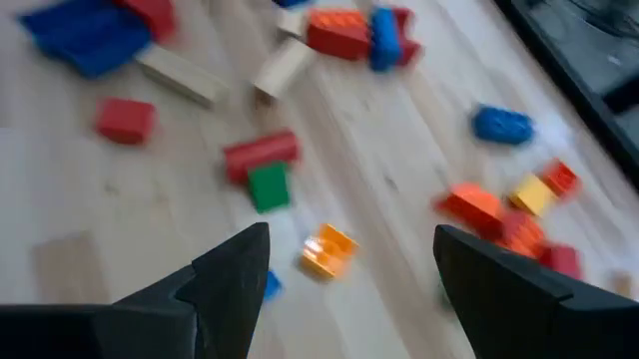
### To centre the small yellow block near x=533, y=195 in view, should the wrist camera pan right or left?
right

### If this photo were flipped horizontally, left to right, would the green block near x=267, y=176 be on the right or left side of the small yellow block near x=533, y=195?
right

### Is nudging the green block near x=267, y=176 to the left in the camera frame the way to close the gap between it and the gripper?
no

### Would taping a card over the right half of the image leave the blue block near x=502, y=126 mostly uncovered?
no

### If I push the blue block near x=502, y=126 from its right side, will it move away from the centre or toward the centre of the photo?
toward the centre

